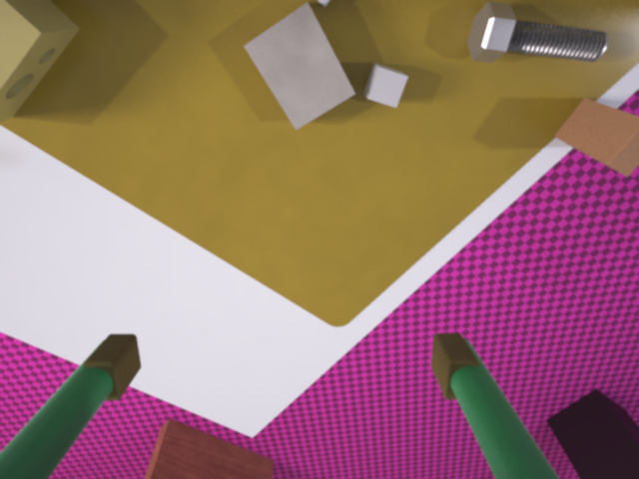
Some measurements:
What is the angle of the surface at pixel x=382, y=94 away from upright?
About 90 deg.
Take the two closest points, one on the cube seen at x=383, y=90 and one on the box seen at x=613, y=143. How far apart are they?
About 13.8 centimetres.
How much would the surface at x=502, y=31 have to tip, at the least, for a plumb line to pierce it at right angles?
About 0 deg.
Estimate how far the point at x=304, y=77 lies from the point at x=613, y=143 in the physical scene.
About 21.3 centimetres.
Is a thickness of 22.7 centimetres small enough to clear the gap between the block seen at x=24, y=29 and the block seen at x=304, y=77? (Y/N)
N.
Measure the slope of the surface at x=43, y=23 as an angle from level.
About 90 deg.
